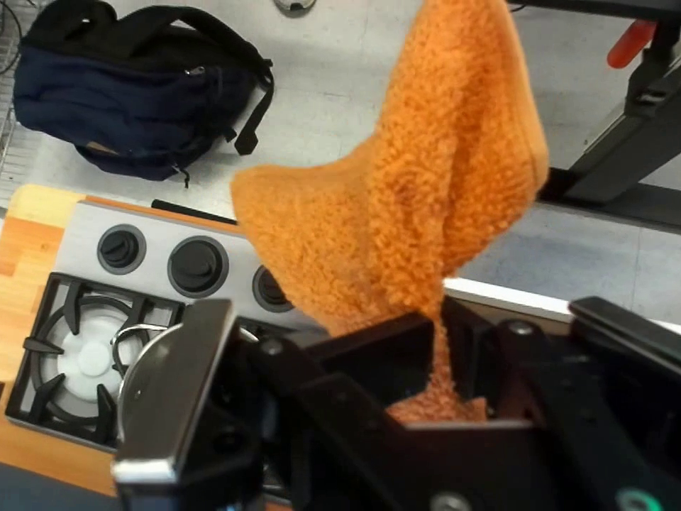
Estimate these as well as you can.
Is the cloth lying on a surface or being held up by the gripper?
The cloth is being held up by the gripper.
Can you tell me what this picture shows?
A black gripper holds a fuzzy orange cloth near a gas stove set in a wooden counter, with a dark navy backpack on the floor beyond.
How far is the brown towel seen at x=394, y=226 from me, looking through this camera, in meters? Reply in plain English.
The brown towel seen at x=394, y=226 sits 0.151 metres from the camera.
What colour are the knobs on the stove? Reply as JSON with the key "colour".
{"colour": "black"}
